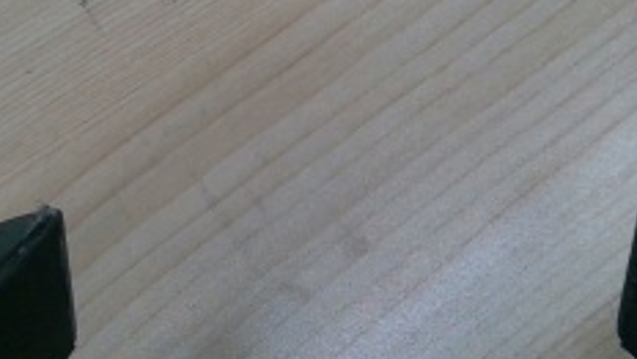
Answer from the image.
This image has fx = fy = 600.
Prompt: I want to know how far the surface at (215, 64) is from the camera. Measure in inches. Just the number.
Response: 6.4

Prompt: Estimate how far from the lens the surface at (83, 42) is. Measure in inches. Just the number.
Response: 6.8

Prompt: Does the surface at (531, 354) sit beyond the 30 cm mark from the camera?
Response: no

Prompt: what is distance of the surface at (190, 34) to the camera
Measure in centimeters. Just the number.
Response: 16.8

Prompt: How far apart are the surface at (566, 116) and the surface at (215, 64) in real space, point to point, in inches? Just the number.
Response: 3.5

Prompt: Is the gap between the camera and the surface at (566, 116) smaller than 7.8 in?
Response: yes

